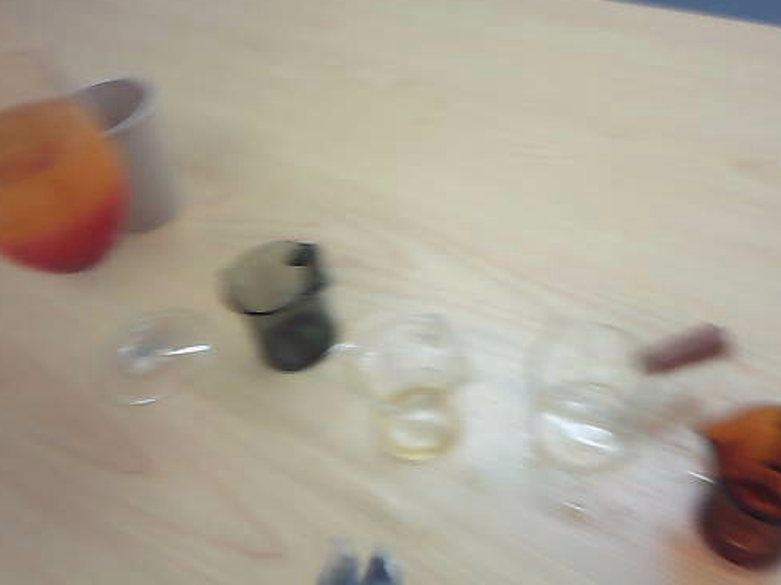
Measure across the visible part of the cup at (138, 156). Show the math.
Physical size ≈ 10.8 cm
Endpoints: (109, 79), (164, 223)
Size in pixels = √((164 − 109)² + (223 − 79)²) = 154 px
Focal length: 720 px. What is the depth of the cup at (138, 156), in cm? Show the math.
Depth = focal length × physical size / size in pixels = 720 × 10.8 / 154 = 50.5 cm
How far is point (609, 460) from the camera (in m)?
0.383
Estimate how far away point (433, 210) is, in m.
0.529
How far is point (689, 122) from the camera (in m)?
0.557
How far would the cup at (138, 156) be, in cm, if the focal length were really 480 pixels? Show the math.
Depth = focal length × physical size / size in pixels = 480 × 10.8 / 154 = 33.7 cm
